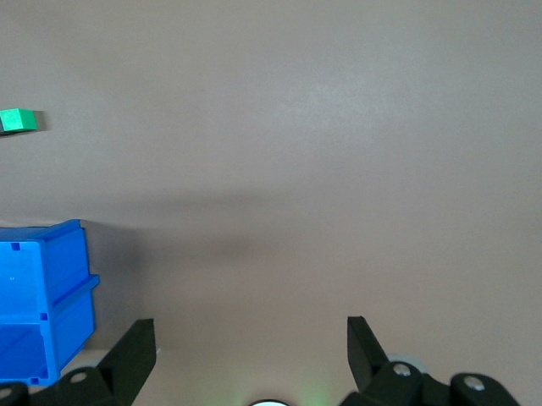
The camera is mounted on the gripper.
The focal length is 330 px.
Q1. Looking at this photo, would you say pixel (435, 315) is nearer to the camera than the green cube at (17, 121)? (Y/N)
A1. N.

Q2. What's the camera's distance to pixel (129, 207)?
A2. 63.3 cm.

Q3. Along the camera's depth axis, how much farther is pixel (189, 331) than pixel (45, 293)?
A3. 16.1 cm.

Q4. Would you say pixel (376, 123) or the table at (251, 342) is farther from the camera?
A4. The table at (251, 342).

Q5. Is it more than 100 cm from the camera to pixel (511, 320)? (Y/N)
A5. N.

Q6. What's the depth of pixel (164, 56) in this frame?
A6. 57.5 cm.

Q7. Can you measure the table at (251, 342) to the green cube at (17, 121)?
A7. 60.2 cm.

